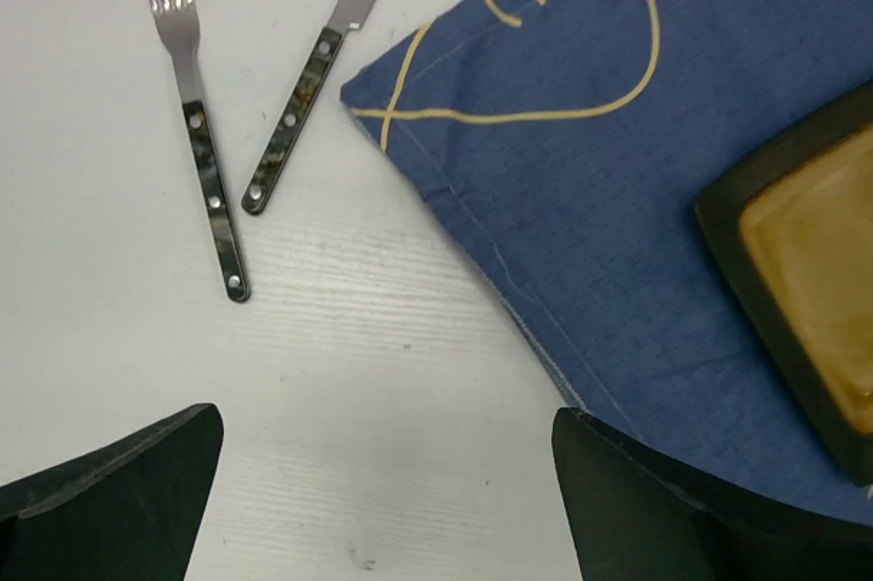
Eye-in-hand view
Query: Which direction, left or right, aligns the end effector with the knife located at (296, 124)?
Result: left
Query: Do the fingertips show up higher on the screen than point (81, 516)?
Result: yes
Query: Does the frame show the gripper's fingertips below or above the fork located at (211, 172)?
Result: below
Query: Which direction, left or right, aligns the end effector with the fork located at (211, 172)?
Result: left
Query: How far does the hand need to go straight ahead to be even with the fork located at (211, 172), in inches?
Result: 7.7 inches
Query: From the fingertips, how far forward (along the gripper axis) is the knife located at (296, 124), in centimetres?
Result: 22.1 centimetres
